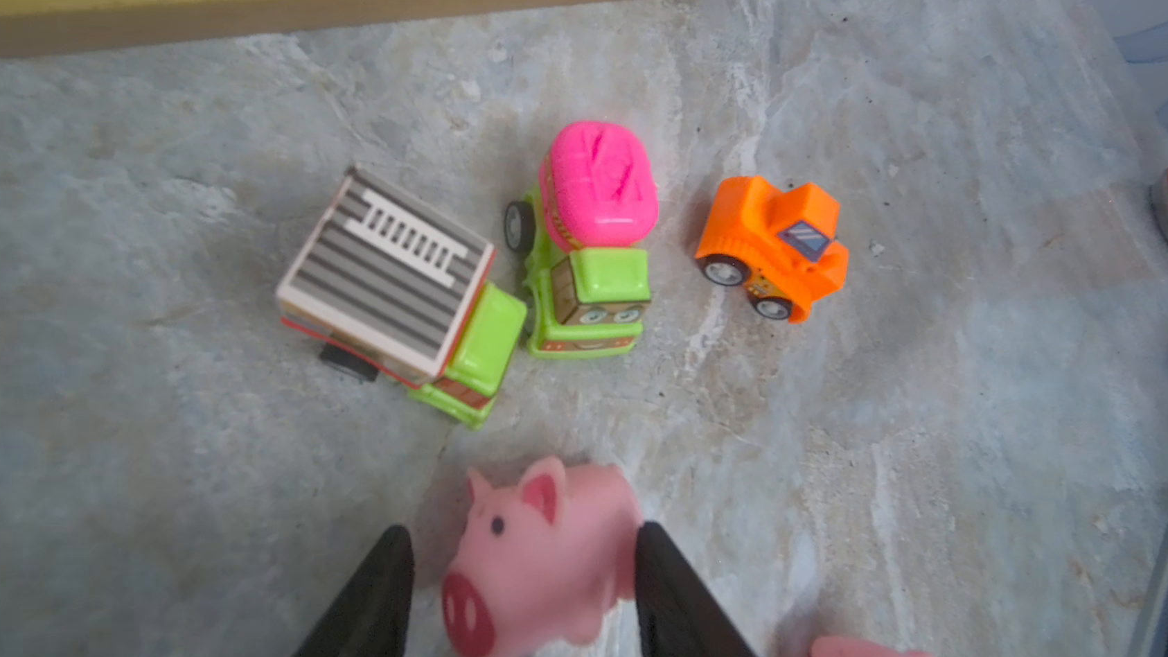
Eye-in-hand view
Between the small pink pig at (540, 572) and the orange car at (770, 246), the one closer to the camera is the small pink pig.
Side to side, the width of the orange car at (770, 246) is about 44 mm.
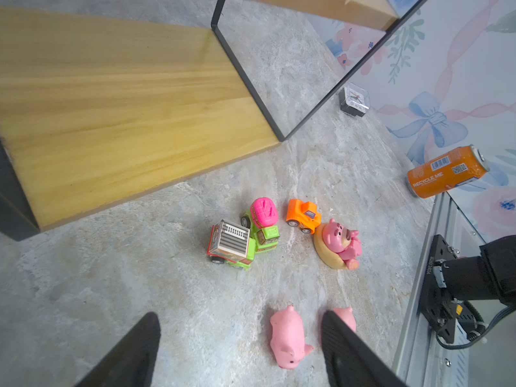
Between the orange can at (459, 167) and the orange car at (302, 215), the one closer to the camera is the orange car.
